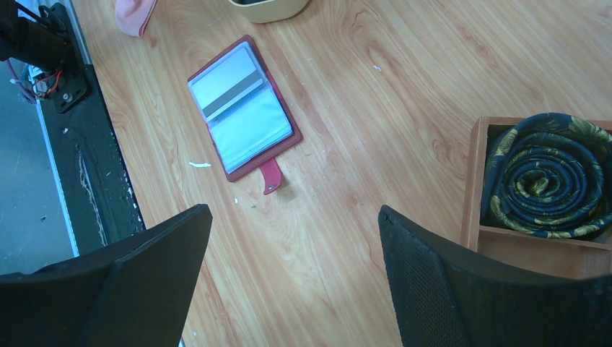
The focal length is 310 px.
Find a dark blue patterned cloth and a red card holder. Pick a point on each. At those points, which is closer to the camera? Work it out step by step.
Dark blue patterned cloth: at (547, 191), depth ≈ 23.3 cm
Red card holder: at (264, 160), depth ≈ 35.9 cm
Depths: 23.3 < 35.9
Answer: dark blue patterned cloth
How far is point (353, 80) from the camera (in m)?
0.34
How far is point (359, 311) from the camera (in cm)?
30.6
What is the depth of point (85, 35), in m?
0.51
